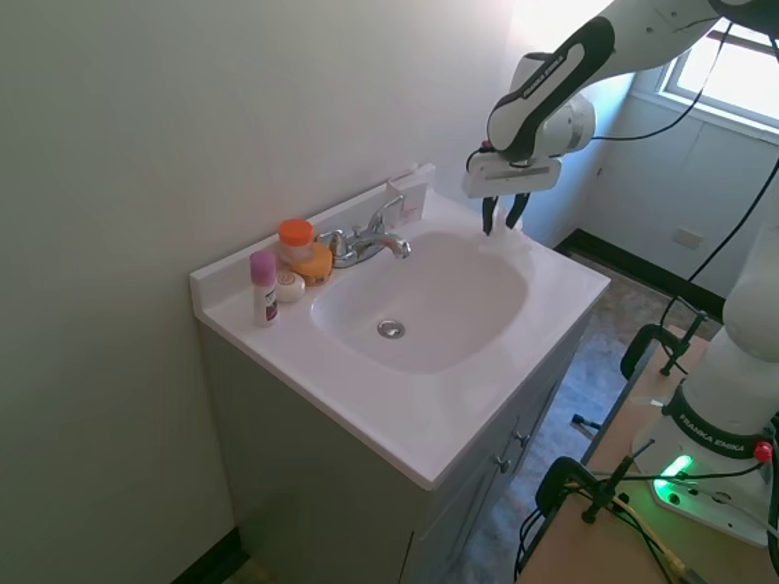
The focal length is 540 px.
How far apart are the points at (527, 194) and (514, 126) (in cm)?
28.1
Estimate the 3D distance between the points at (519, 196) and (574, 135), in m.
0.229
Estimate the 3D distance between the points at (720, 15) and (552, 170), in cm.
43.4
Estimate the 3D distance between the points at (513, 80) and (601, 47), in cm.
25.1
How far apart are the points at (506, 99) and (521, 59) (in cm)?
12.1
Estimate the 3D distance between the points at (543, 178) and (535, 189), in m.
0.026
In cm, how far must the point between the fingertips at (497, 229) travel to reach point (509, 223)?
2.8
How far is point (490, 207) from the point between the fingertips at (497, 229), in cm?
7.7
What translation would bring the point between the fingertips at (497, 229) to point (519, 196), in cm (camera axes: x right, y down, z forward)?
3.5, -5.5, -5.6
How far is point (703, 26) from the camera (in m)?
0.637
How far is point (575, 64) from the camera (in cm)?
70.9
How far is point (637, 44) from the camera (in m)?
0.667
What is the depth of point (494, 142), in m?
0.852
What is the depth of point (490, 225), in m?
1.102
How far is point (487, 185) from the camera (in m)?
1.017
